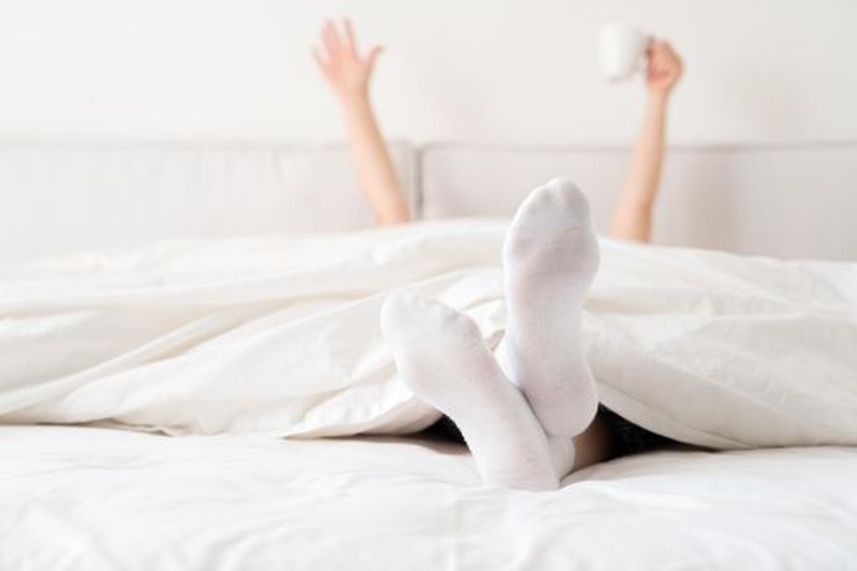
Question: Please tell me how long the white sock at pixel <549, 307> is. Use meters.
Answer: around 0.250m

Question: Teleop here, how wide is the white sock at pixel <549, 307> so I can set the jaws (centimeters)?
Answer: around 7.5cm

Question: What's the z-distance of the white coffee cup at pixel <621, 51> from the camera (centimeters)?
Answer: around 263.2cm

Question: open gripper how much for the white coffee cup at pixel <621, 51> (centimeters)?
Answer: around 8.7cm

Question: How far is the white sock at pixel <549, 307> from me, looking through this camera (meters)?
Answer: around 1.703m

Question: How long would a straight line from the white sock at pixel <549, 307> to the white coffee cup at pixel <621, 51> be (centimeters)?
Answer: around 102.0cm

